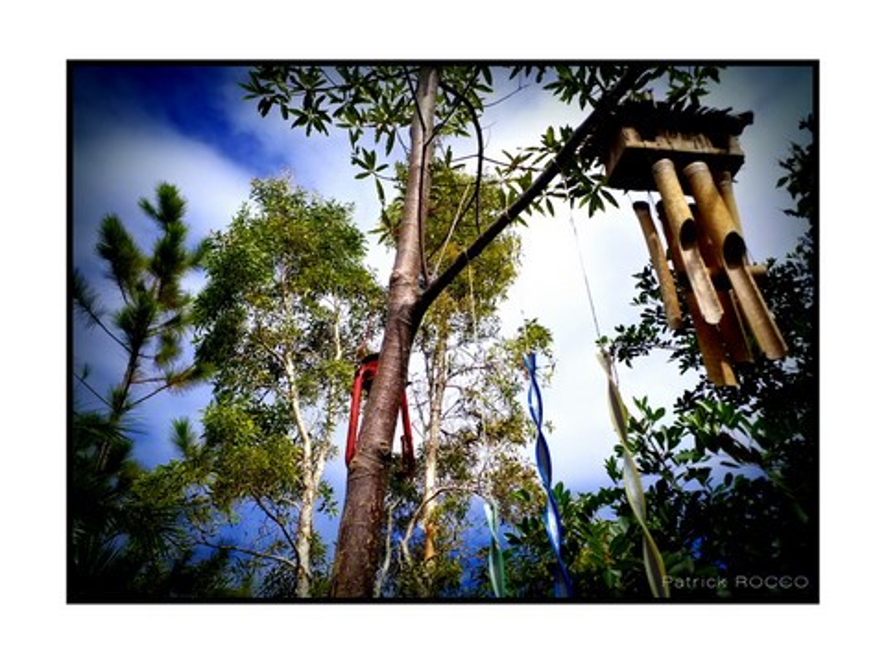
[request] In this picture, how far from the camera is the tree branch at 534,187 in meters? Format: JSON
[reply] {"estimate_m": 1.52}
